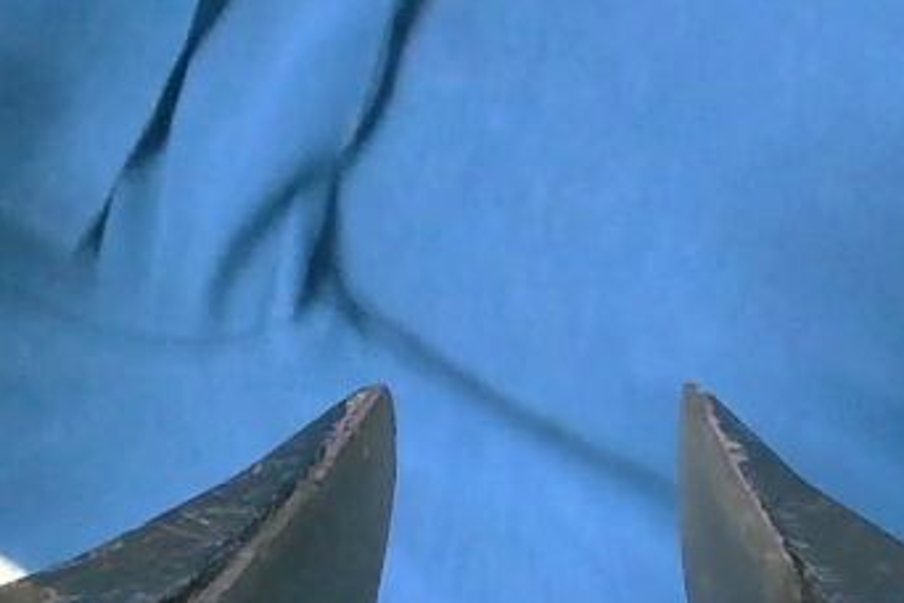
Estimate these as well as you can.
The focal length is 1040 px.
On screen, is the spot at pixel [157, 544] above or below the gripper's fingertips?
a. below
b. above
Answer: a
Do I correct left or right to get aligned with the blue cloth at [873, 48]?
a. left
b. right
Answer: b
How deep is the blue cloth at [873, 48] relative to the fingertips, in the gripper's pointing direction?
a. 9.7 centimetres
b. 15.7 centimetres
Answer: a
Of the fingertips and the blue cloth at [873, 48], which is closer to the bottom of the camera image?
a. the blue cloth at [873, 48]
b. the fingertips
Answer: b
